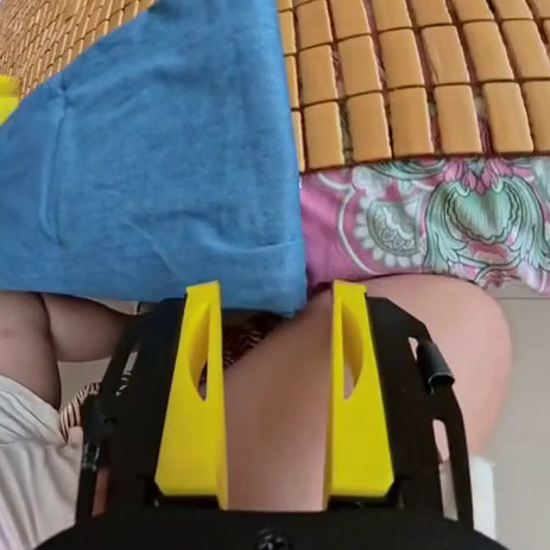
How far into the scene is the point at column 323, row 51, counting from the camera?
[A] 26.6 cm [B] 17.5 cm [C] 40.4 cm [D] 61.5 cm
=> B
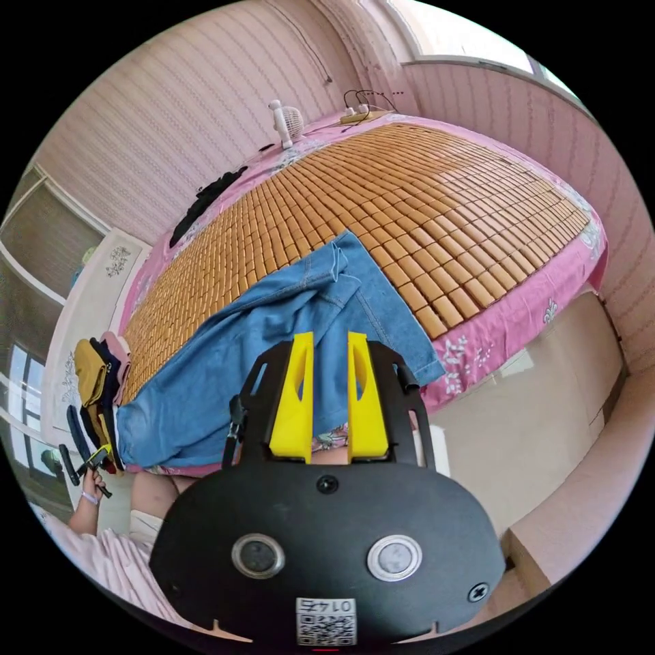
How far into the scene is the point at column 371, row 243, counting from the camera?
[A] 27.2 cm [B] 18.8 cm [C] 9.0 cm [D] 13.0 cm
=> A
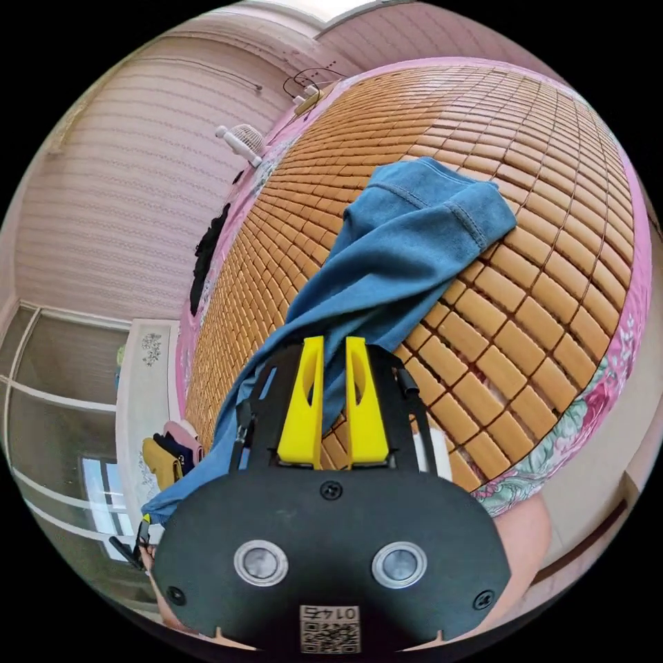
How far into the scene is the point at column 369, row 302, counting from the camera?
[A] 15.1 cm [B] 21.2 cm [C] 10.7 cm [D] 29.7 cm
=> A
